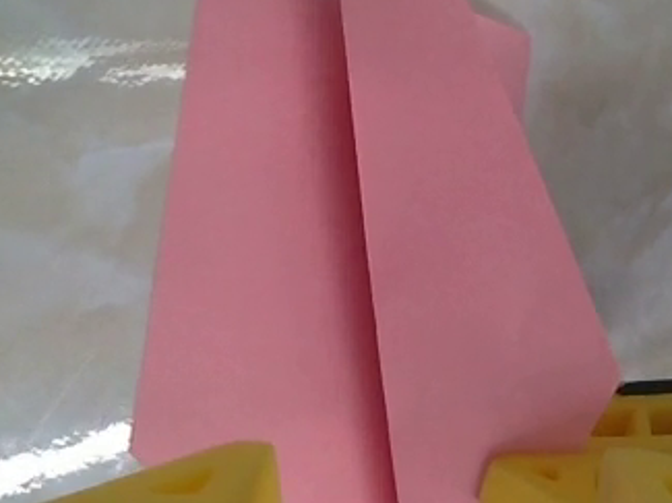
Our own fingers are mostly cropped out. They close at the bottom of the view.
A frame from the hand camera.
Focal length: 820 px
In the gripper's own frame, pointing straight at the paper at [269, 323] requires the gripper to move down.
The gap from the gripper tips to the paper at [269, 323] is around 85 mm.
